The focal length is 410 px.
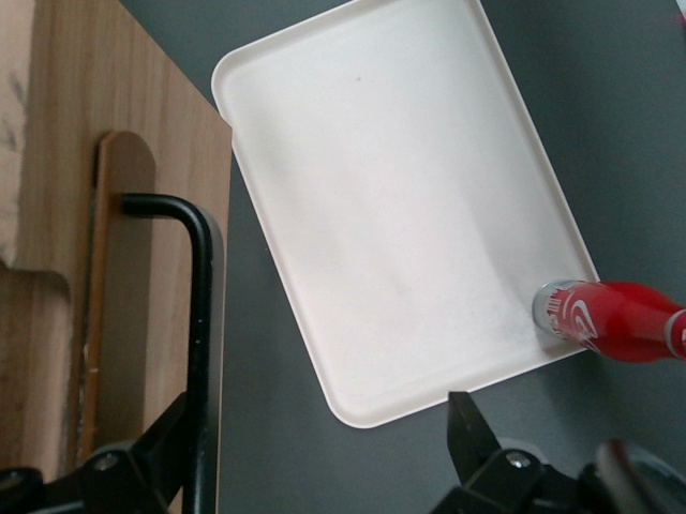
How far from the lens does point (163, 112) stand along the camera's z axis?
0.169 meters

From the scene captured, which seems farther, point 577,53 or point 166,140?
point 577,53

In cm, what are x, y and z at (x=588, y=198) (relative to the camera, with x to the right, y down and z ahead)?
(22.6, -5.5, 38.4)

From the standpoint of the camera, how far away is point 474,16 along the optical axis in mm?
398

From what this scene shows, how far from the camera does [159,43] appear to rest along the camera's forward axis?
0.425 meters

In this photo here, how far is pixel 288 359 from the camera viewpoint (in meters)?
0.402

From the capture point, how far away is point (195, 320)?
12.4 cm

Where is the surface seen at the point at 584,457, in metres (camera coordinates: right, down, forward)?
(0.218, 0.185, 0.376)

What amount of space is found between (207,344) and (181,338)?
0.196 ft

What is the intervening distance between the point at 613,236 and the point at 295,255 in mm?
300

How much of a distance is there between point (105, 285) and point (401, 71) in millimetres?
359

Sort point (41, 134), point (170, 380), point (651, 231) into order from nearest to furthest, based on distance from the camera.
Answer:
1. point (41, 134)
2. point (170, 380)
3. point (651, 231)

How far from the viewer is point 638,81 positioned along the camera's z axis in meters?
0.383

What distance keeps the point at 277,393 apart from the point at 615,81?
439 mm

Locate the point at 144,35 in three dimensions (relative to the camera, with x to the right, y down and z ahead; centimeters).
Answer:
(-7.7, -8.4, 15.5)

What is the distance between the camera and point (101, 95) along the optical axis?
132 mm

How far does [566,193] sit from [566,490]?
0.352 metres

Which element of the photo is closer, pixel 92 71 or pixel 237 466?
pixel 92 71

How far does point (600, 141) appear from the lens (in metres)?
0.385

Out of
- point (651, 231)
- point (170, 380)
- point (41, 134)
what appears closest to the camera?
point (41, 134)

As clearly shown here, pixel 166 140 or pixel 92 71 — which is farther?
pixel 166 140

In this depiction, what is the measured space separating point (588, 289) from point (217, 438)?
0.912ft

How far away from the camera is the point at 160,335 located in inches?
6.23
